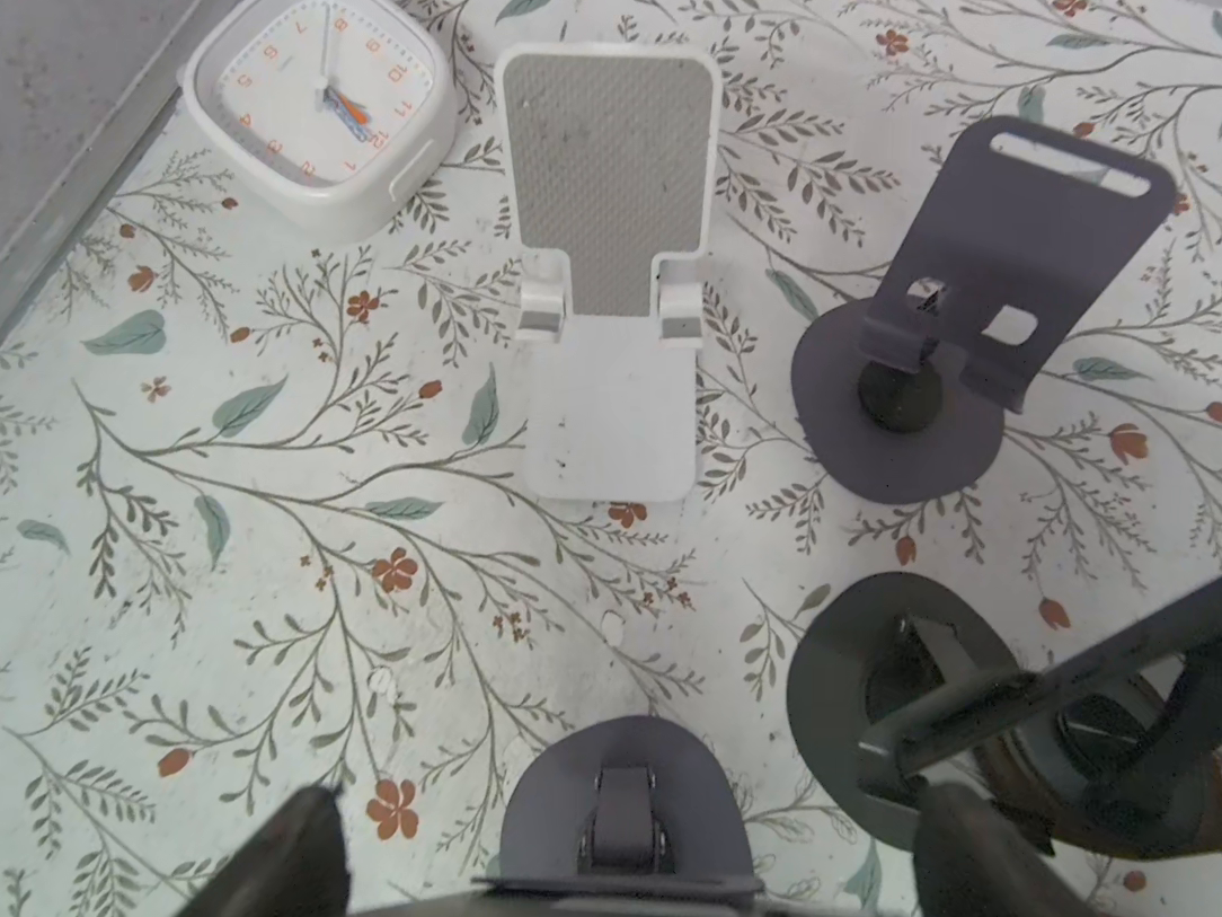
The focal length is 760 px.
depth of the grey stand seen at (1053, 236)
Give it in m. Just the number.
0.214
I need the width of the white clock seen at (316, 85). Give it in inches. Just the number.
3.9
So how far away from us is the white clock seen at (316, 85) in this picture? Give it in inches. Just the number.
12.2
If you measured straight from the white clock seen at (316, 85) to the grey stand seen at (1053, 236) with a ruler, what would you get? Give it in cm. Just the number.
27.9
